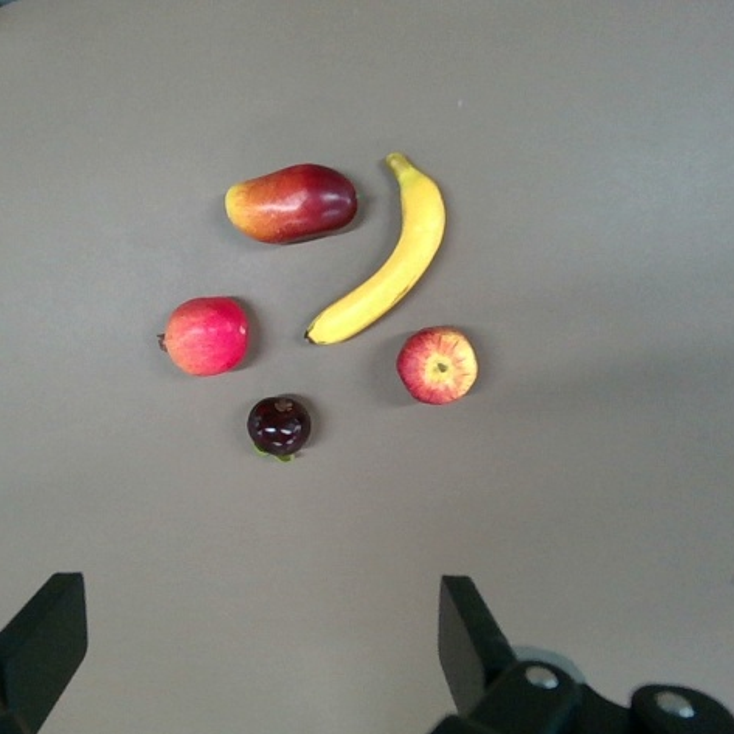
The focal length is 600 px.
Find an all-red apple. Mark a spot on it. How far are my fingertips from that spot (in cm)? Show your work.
Where the fingertips would meet: at (262, 606), depth ~ 16.4 cm
All-red apple: at (207, 335), depth ~ 54.9 cm
Ahead = object depth - fingertip depth = 54.9 - 16.4 = 38.5 cm
Right of the fingertips ~ -7.4 cm
Down from the fingertips ~ -10.2 cm
Straight-line distance = sqrt(ahead**2 + right**2 + down**2) = sqrt(38.5**2 + (-7.4)**2 + (-10.2)**2) = 40.5 cm
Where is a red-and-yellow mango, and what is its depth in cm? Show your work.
Pixel: (290, 204)
Edge pixels: (231, 220), (354, 189)
Size in the image = sqrt((354 - 231)**2 + (220 - 189)**2) = 127 px
Physical size ~ 11.6 cm
Distance from the camera = focal length * physical size / size in the image = 600 * 11.6 / 127 = 54.8 cm
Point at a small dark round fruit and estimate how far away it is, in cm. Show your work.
Pixel: (278, 424)
Edge pixels: (247, 426), (311, 426)
Size in the image = 311 - 247 = 64 px
Physical size ~ 6.1 cm
Distance from the camera = focal length * physical size / size in the image = 600 * 6.1 / 64 = 57.2 cm
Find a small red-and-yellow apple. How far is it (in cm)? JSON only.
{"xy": [438, 365], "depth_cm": 52.8}
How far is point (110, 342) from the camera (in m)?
0.634
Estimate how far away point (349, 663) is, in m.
0.656
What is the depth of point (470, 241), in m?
0.571
